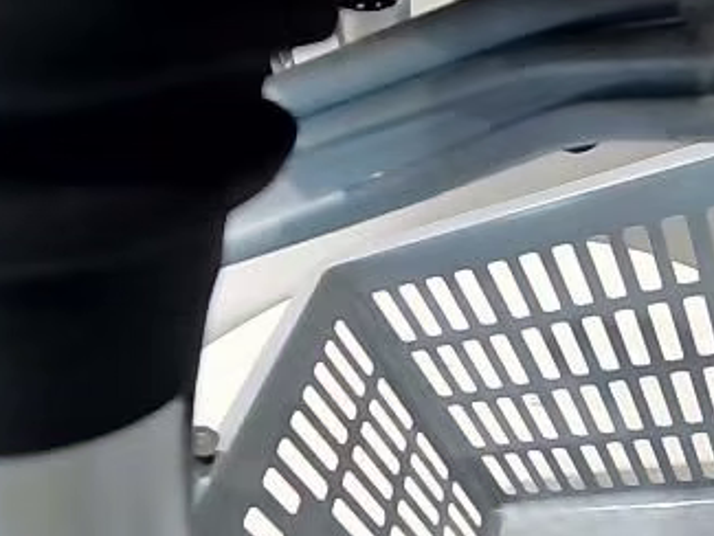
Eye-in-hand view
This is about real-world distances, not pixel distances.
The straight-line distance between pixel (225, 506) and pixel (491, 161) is 199 mm.
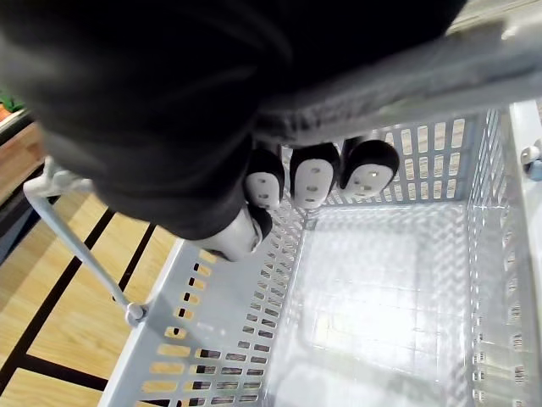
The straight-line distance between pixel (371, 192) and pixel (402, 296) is 248 mm.
